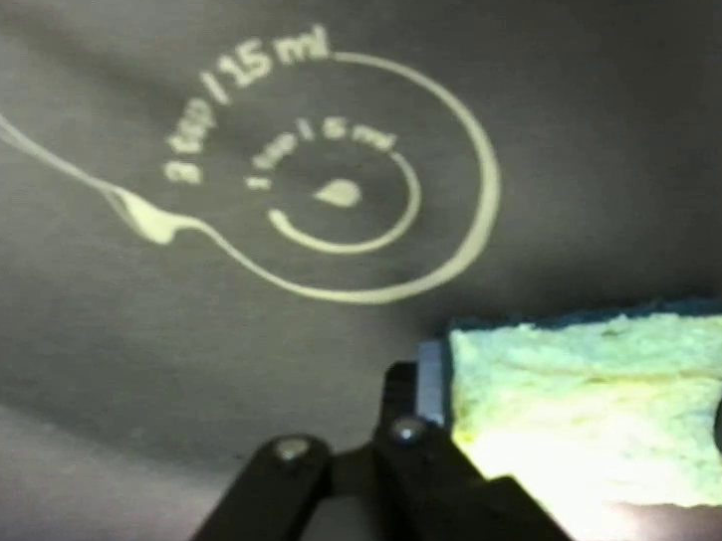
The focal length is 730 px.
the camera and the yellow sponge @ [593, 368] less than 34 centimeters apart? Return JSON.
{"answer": true}

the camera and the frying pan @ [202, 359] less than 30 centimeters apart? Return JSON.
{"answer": true}

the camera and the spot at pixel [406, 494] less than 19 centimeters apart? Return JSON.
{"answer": true}

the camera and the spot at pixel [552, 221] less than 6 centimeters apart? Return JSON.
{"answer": false}

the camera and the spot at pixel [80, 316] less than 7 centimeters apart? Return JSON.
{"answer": false}

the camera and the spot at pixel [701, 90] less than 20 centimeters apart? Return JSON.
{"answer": true}

